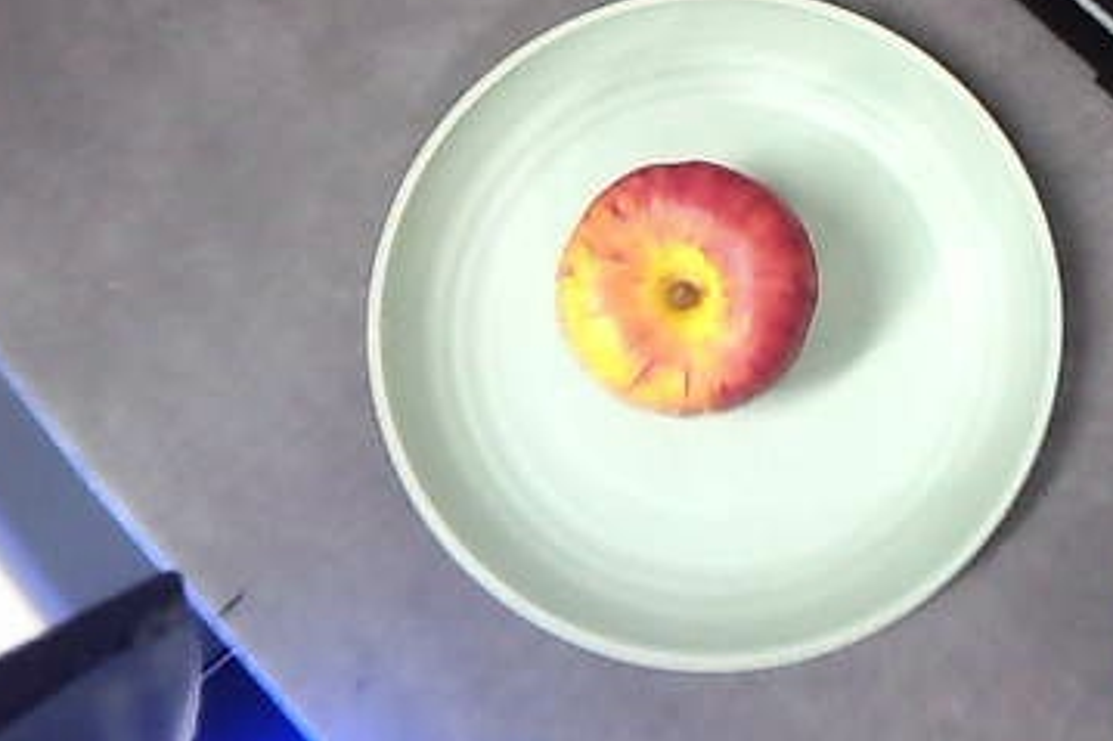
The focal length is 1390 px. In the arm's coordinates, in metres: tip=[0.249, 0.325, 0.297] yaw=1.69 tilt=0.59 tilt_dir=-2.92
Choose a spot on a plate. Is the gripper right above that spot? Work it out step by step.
Plate: at (754, 534)
Going straight down, the gripper lands at: (730, 641)
Gap right in the image ≈ 0.007 m
Gap up in the image ≈ 0.031 m
Image right, in the arm's axes = (cos(yaw), sin(yaw)) = (cos(1.69), sin(1.69)) = (-0.119, 0.993)
Image up, in the arm's axes = (-sin(yaw), cos(yaw)) = (-0.993, -0.119)
Move = gap right * image right + gap up * image up = 0.007 * (-0.119, 0.993) + 0.031 * (-0.993, -0.119) = (-0.032, 0.003) m
Target = tip + move = (0.249, 0.325) + (-0.032, 0.003) = (0.217, 0.328) m
Distance to move = sqrt((-0.032)^2 + 0.003^2) = 0.032 m
Lined up (within 0.02 m)? 0.032 >= 0.02, so no
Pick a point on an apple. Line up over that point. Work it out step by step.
Apple: at (686, 268)
Going straight down, the gripper lands at: (730, 641)
Gap right in the image ≈ -0.011 m
Gap up in the image ≈ 0.094 m
Image right, in the arm's axes = (cos(yaw), sin(yaw)) = (cos(1.69), sin(1.69)) = (-0.119, 0.993)
Image up, in the arm's axes = (-sin(yaw), cos(yaw)) = (-0.993, -0.119)
Move = gap right * image right + gap up * image up = -0.011 * (-0.119, 0.993) + 0.094 * (-0.993, -0.119) = (-0.092, -0.022) m
Target = tip + move = (0.249, 0.325) + (-0.092, -0.022) = (0.157, 0.303) m
Distance to move = sqrt((-0.092)^2 + (-0.022)^2) = 0.095 m
Lined up already (within 0.02 m)? 0.095 >= 0.02, so no
